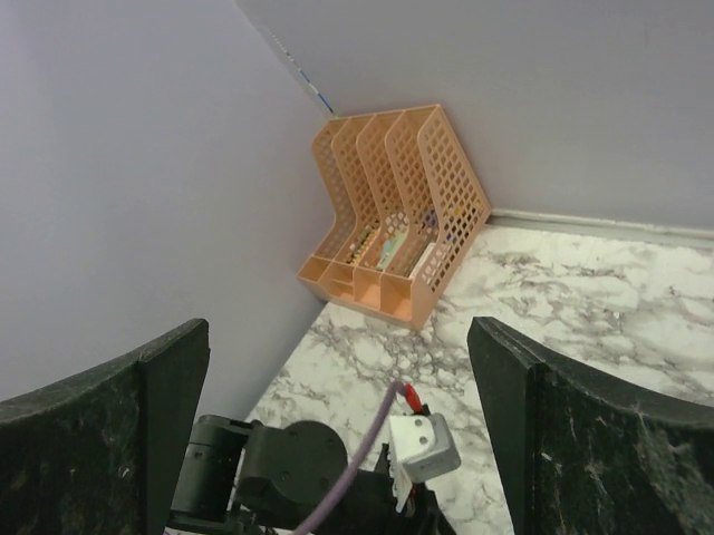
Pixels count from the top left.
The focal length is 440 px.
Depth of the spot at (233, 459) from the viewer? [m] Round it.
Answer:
Around 0.36 m.
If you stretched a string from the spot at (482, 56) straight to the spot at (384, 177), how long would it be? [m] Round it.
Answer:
Around 0.33 m.
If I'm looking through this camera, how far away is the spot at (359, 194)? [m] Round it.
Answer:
Around 0.99 m.
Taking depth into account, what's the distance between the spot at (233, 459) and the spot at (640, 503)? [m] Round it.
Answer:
Around 0.35 m.
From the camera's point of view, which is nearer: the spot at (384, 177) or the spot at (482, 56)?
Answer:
The spot at (482, 56).
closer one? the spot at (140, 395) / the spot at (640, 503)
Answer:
The spot at (640, 503).
